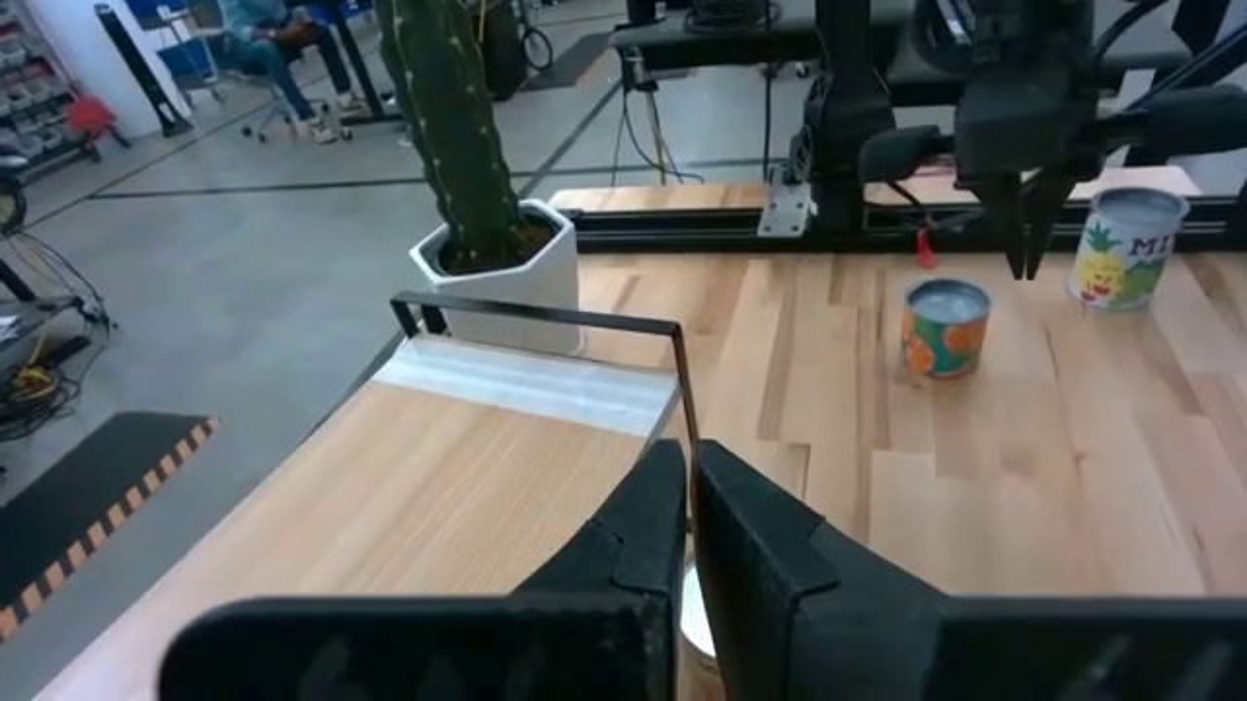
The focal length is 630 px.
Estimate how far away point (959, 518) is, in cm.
41.2
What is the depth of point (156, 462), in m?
1.998
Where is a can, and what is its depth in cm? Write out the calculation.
Location: (945, 302)
Endpoints: (940, 378), (950, 280)
Size in pixels = √((950 - 940)² + (378 - 280)²) = 99 px
Real size ≈ 8.1 cm
Distance from the camera = focal length · real size / size in pixels = 630 · 8.1 / 99 = 51.5 cm
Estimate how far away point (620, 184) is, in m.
3.054
